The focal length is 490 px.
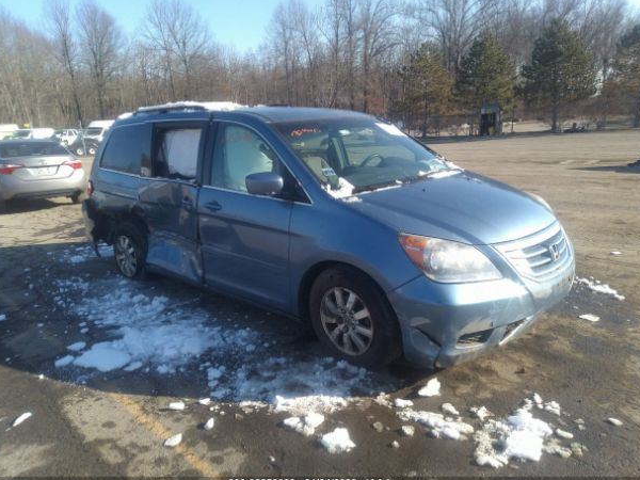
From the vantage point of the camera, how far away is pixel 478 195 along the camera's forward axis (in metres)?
3.67

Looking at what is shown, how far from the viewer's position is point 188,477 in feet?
8.50

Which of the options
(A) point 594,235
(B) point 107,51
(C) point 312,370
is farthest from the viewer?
(B) point 107,51

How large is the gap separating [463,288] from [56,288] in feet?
15.4

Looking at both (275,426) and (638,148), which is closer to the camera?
(275,426)

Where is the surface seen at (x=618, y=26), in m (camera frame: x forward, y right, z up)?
(72.96, 44.72, 32.09)

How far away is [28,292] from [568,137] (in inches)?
1559

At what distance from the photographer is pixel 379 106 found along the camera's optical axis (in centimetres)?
5646

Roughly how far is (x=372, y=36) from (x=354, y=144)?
2337 inches

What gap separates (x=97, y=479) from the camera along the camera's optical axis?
260 centimetres

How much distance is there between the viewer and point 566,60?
48492mm

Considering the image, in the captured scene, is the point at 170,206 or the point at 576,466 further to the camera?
the point at 170,206

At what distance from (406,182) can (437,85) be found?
2030 inches

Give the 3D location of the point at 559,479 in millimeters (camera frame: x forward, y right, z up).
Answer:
(2463, 1200, -1200)

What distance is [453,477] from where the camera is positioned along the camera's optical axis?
8.23 ft

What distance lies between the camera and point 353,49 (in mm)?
58717

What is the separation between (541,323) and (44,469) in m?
3.75

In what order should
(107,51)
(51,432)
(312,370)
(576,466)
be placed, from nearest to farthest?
(576,466) → (51,432) → (312,370) → (107,51)

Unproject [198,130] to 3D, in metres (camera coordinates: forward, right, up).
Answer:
(4.43, -1.10, 0.99)

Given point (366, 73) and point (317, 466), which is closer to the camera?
point (317, 466)

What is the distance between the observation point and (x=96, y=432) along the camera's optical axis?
9.81ft

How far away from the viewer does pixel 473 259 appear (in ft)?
9.90

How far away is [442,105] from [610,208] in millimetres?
46079
